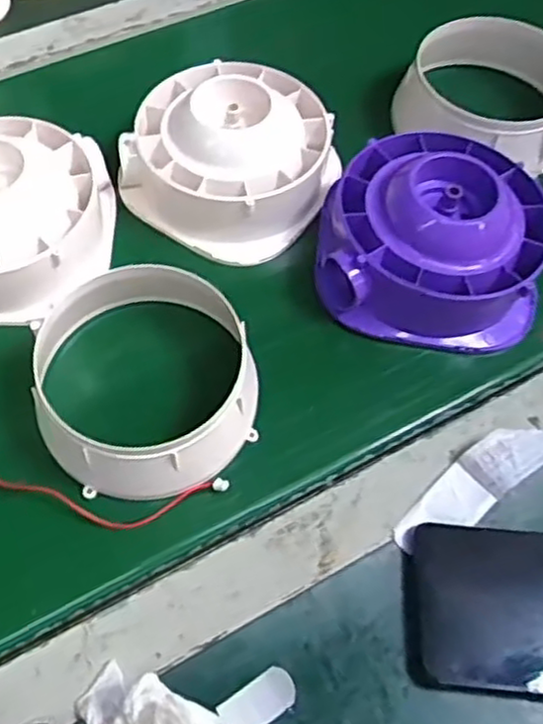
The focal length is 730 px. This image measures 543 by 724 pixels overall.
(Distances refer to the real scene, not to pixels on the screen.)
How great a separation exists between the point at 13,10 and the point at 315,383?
1.371ft

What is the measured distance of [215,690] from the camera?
0.357 m

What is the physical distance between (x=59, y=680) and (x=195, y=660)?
0.065 meters

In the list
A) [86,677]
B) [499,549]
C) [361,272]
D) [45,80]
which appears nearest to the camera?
[86,677]

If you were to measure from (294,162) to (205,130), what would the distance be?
63 millimetres

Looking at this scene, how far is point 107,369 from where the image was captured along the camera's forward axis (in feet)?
1.470

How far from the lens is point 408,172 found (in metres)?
0.449

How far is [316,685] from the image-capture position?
36.3cm

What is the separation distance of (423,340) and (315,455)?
0.147 m

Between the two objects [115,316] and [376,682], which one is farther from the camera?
[115,316]

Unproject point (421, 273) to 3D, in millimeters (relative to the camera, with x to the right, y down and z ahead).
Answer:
(87, -53, 431)

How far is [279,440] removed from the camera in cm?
57.0

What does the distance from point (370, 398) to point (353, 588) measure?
16.1 cm

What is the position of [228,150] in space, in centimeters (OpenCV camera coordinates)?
(-2.8, -13.9, 46.8)

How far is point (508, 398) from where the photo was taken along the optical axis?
0.439 metres

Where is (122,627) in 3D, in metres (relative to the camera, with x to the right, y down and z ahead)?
(-0.074, 0.129, 0.366)

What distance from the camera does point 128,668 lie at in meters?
0.357

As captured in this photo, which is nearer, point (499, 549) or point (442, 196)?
point (499, 549)

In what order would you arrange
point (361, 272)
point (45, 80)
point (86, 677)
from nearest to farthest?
point (86, 677)
point (361, 272)
point (45, 80)

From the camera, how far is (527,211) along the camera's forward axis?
45.5 cm

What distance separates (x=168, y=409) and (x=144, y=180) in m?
0.164

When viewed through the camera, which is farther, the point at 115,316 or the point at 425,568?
the point at 115,316

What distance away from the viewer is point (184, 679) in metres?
0.359
